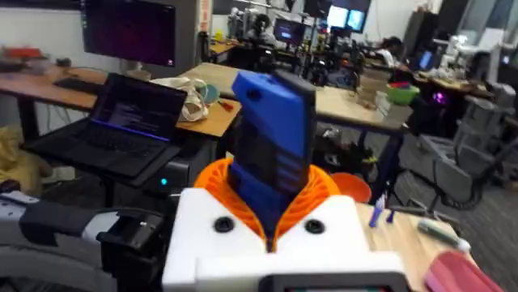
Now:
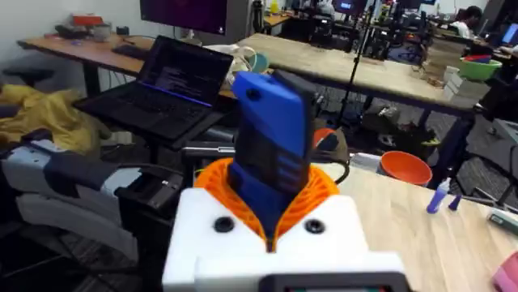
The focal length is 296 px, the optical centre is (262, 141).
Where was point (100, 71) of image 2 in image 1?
[37, 106]
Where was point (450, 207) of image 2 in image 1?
[387, 220]
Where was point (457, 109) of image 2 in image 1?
[388, 129]
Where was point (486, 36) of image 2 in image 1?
[407, 61]
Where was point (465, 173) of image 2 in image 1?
[401, 186]
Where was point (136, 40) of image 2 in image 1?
[80, 72]
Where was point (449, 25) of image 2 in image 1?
[376, 53]
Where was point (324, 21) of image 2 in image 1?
[267, 51]
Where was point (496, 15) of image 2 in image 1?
[413, 43]
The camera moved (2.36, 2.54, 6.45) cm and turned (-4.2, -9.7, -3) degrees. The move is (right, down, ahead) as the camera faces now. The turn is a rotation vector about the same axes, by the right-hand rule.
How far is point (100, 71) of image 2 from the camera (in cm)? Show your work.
Match in image 1: (37, 106)
Lens distortion: small
Without the rotation = (37, 106) rotated by (4.2, 9.7, 3) degrees = (108, 79)
Disparity in x = 108 - 100 = 8 px, too small to triangulate
Depth by eye ≈ 216.6 cm
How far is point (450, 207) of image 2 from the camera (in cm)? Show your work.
Match in image 1: (387, 220)
Lens distortion: small
Without the rotation = (387, 220) rotated by (4.2, 9.7, 3) degrees = (444, 211)
Disparity in x = 444 - 450 = -6 px, too small to triangulate
Depth by eye ≈ 77.6 cm
